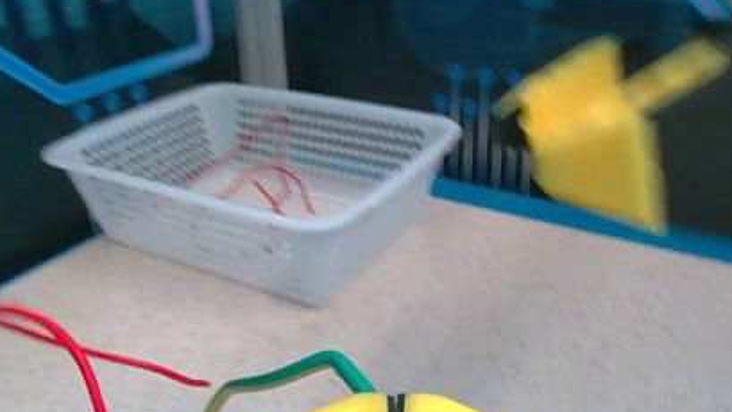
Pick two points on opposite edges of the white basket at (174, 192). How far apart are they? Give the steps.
True size: about 37.0 cm
Edges: (41, 154), (417, 217)
Size in pixels = sqrt((417 - 41)^2 + (217 - 154)^2) = 381 px
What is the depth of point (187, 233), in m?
0.63
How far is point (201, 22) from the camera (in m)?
0.84
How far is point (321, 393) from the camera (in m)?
0.50
